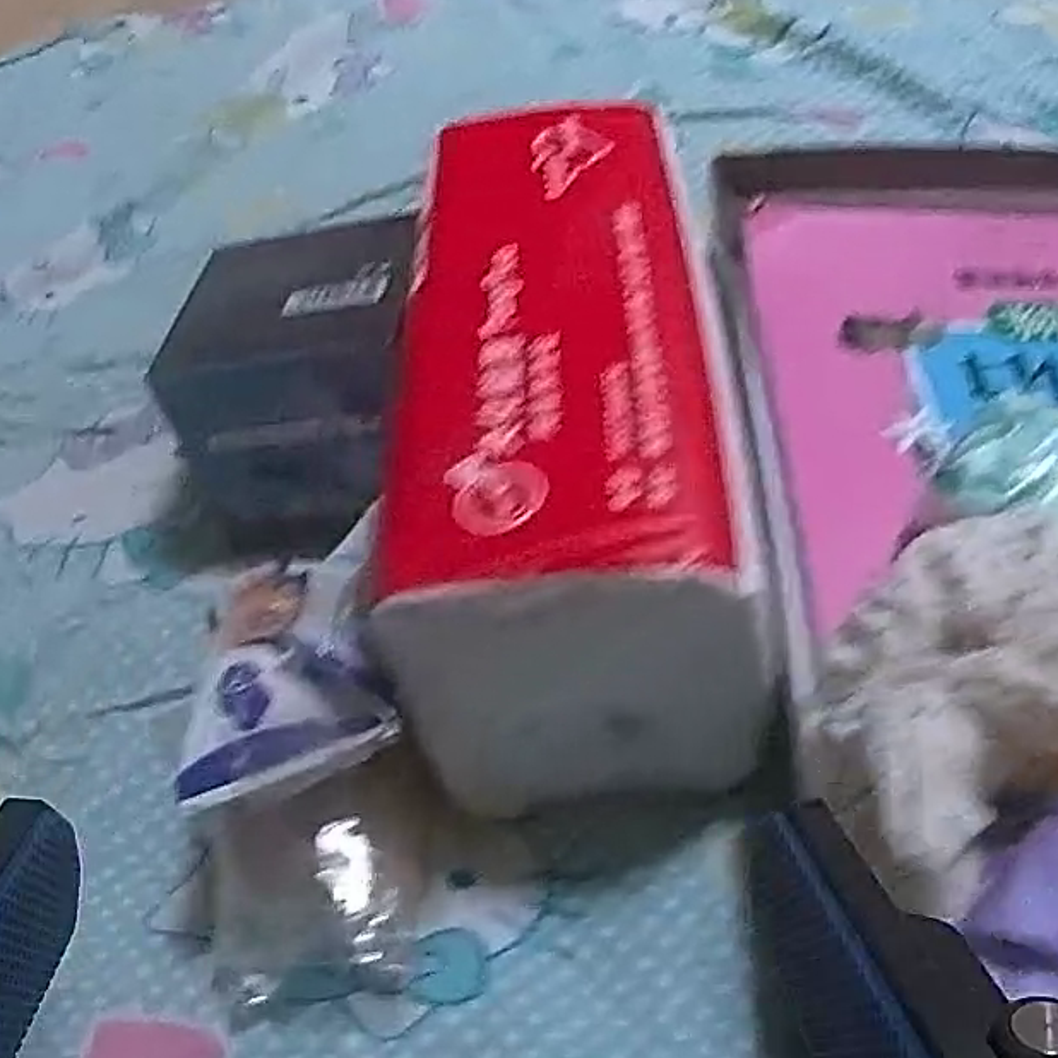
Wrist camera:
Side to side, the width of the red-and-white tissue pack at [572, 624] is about 7.2 centimeters.
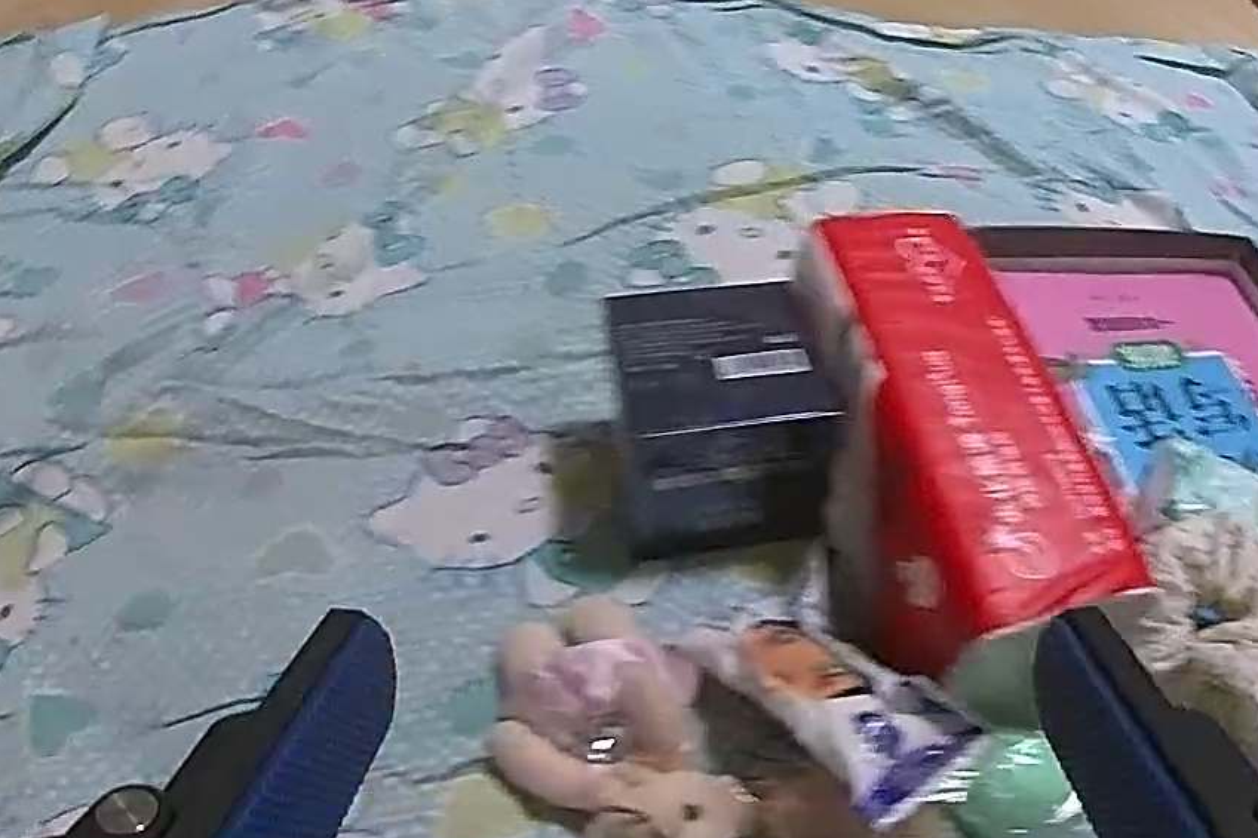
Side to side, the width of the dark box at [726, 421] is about 7.5 centimeters.
